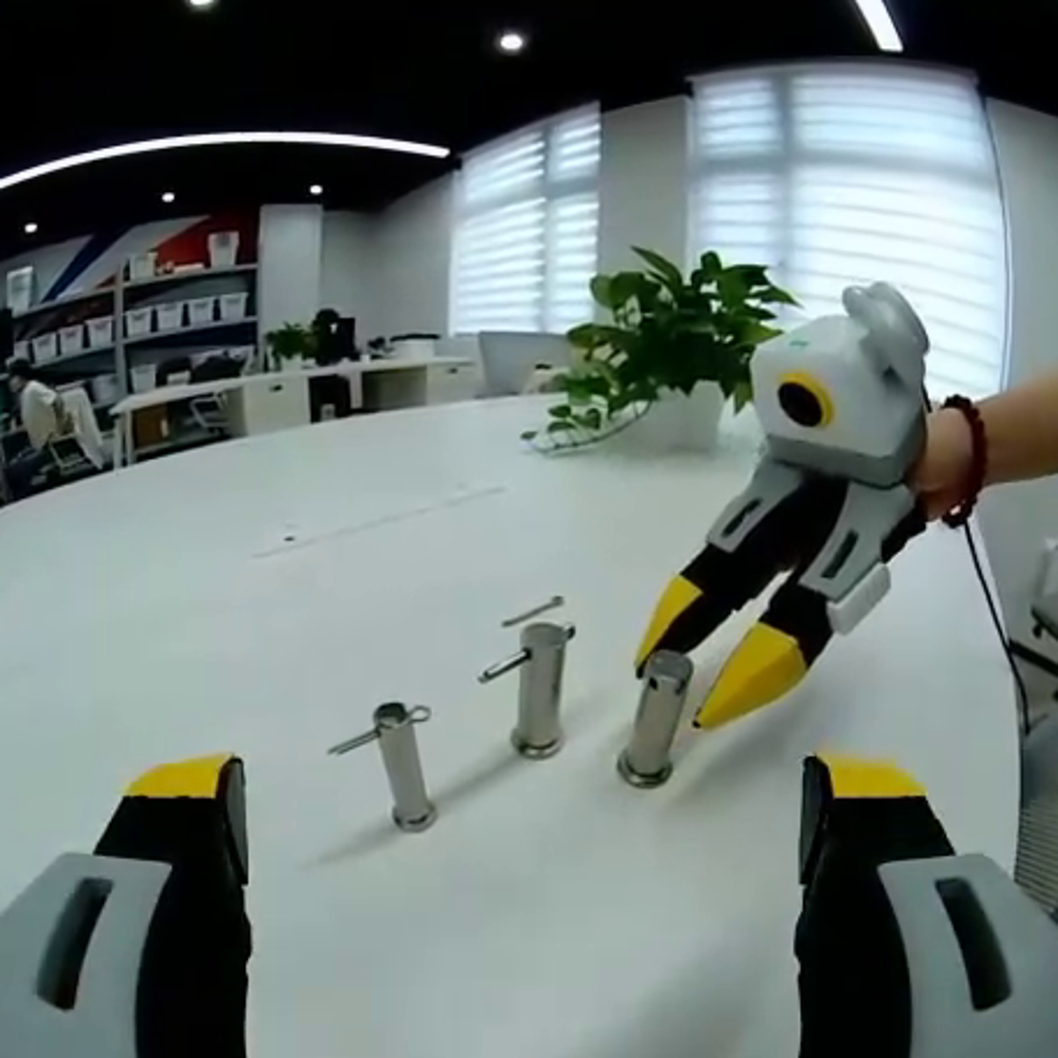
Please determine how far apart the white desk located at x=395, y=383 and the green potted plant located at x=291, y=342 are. 873 millimeters
